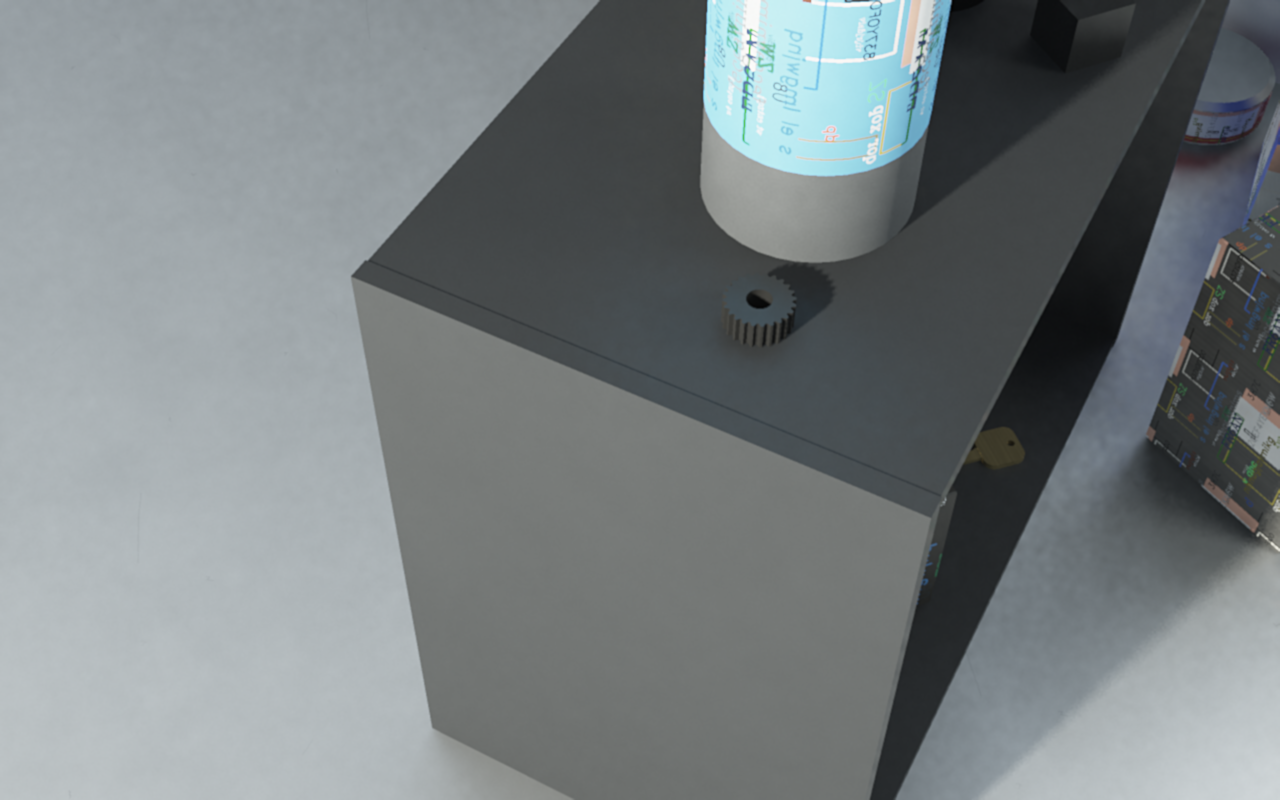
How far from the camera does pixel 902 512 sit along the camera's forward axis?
0.51m

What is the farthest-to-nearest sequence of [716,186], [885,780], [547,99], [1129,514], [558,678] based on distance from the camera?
1. [1129,514]
2. [885,780]
3. [558,678]
4. [547,99]
5. [716,186]

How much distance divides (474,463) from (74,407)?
40.5cm

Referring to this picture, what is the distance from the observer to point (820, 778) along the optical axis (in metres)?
0.66

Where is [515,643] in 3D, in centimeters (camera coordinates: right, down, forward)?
(-5.2, 10.1, 70.4)

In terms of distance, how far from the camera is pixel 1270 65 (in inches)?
42.30

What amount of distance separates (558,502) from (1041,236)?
19.3 cm

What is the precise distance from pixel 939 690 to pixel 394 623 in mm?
269

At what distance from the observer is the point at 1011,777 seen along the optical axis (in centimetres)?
79.6

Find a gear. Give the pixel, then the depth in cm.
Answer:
(758,309), 55.0 cm

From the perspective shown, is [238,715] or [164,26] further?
[164,26]

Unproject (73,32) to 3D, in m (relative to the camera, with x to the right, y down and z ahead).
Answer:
(-0.380, -0.247, 1.142)

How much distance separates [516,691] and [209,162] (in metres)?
0.48

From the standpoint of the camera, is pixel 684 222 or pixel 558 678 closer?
pixel 684 222

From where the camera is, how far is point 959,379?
0.55 m

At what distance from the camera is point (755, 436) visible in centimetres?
52.9

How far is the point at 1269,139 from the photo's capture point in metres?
1.03

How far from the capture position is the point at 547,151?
61.3cm
